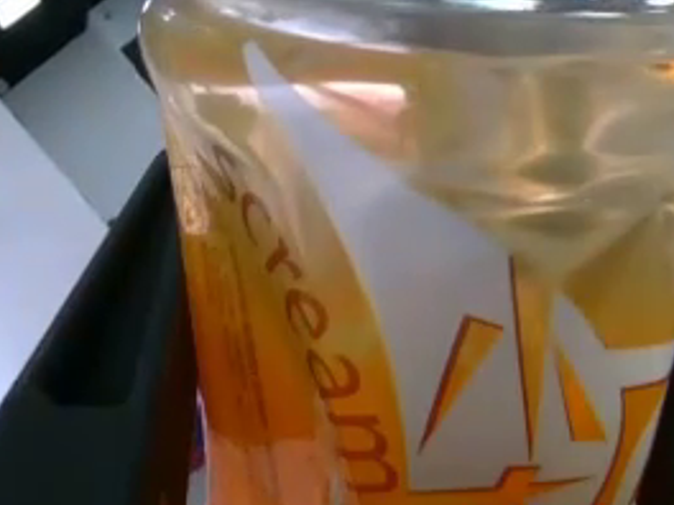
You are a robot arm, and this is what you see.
How far does the camera sit from the spot at pixel (34, 251), in centimeters? Round it. Leave out the unit. 334
How much distance separates the camera from the spot at pixel (85, 452), in centimeters? Round it. Leave out the unit. 8
Where along the depth axis is the spot at pixel (49, 473), counting from the camera, in centimeters? Round it. Leave out the unit. 8
What's the range from the camera to the spot at pixel (42, 473), in centimeters? Round it. Leave out the unit. 8
Estimate the distance that separates the spot at pixel (85, 452) and the spot at pixel (34, 251). Answer in centimeters. Round it. Leave out the unit. 347
